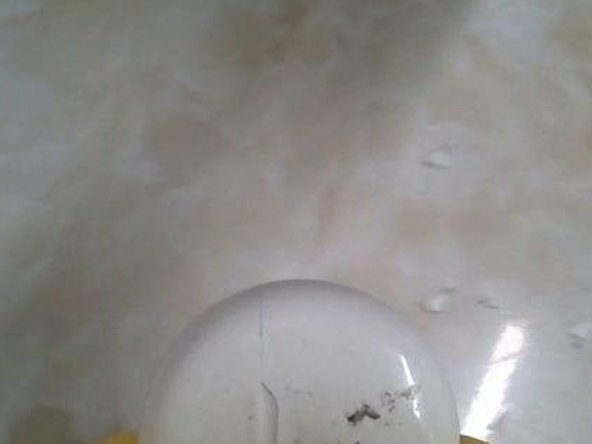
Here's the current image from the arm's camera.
depth of the pale marbled counter located at (531, 138): 210 mm
camera range to point (108, 359): 158 mm
point (251, 185) distance from lens: 182 mm
distance camera to point (558, 109): 217 mm
which nearer point (87, 100) or point (369, 51): point (87, 100)
